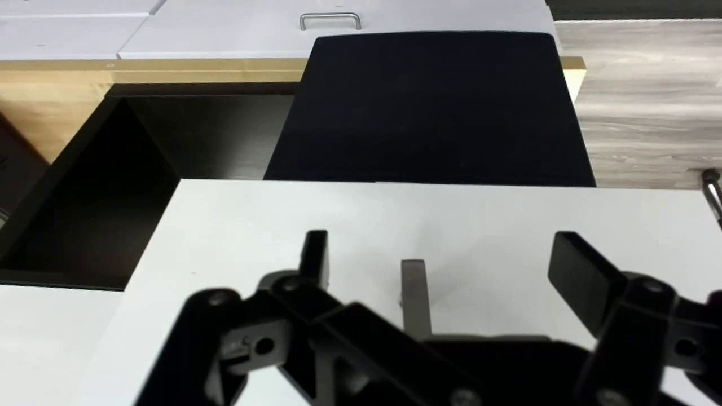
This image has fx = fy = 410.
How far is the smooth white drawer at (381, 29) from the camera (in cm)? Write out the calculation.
Physical size: about 74.8 cm
Edges: (139, 29), (554, 29)
Apparent size = 554 - 139 = 415 px
Distance = focal length * physical size / apparent size = 410 * 74.8 / 415 = 73.9 cm
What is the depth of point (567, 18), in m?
1.47
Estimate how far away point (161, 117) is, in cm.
73.6
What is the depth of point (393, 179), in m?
0.40
